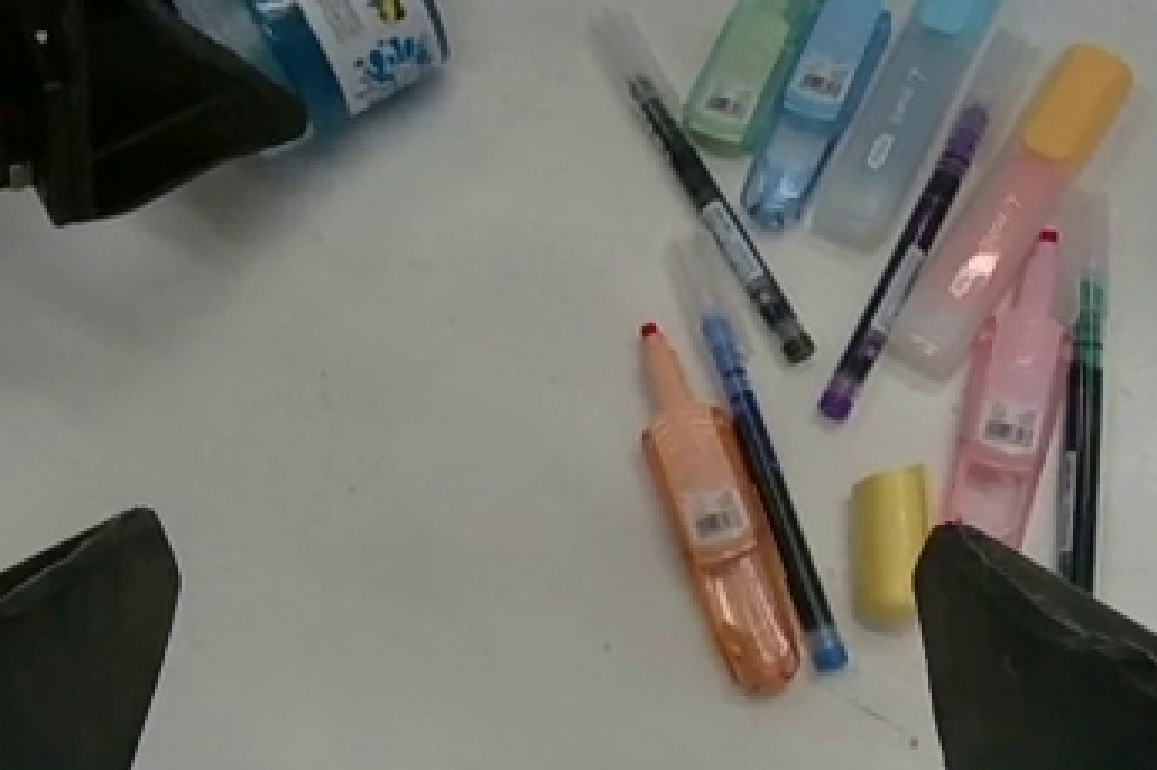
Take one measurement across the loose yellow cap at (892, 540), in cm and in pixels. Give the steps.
Physical span ≈ 4.5 cm
Edge pixels: (892, 469), (892, 630)
Span in the image = 630 - 469 = 161 px
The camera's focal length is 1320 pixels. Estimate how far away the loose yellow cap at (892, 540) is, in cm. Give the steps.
Distance from the camera = focal length × physical span / span in the image = 1320 × 4.5 / 161 = 36.9 cm
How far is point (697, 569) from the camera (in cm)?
37.8
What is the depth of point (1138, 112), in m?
0.41
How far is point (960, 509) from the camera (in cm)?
37.4
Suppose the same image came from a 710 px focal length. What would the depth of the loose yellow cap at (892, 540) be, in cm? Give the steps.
Distance from the camera = focal length × physical span / span in the image = 710 × 4.5 / 161 = 19.8 cm
